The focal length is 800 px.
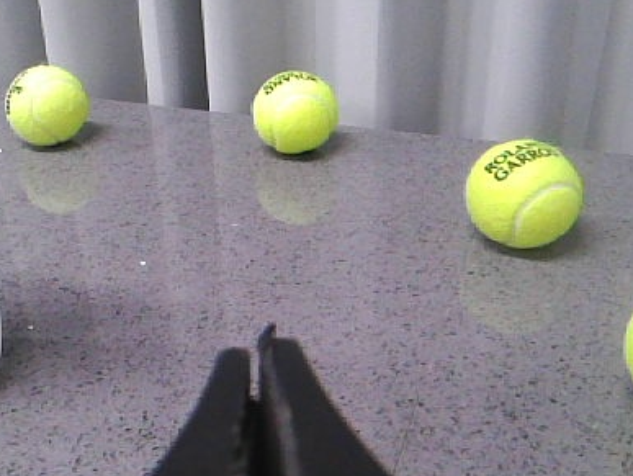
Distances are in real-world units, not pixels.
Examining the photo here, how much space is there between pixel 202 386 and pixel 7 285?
16.0 centimetres

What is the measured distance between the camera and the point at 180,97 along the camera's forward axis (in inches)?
30.13

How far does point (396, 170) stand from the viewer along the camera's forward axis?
0.62m

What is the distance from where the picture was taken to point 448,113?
0.72 meters

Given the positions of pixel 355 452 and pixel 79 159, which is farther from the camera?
pixel 79 159

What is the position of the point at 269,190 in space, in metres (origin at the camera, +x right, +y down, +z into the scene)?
(-0.035, -0.035, 0.592)

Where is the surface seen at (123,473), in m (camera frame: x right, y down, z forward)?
(-0.085, 0.103, 0.356)

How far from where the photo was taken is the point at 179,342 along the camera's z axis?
436 millimetres

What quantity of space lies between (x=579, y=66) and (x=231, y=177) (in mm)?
297

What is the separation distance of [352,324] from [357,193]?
0.16 meters

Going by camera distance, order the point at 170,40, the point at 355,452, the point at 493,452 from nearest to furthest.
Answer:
the point at 355,452 < the point at 493,452 < the point at 170,40

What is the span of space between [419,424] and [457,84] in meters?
0.40

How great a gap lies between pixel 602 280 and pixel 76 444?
12.07 inches

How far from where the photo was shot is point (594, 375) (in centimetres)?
41.4

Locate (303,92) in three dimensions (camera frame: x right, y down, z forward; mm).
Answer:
(-10, -112, 615)

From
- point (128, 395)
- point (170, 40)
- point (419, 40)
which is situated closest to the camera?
point (128, 395)

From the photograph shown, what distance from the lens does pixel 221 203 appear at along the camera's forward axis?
1.886 feet

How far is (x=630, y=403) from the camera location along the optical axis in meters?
0.40

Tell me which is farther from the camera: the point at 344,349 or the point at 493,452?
the point at 344,349

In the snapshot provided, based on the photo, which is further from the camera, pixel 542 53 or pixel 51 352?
pixel 542 53

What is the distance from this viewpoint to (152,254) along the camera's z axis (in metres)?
0.52

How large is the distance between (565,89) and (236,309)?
368mm

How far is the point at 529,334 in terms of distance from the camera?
0.44 metres
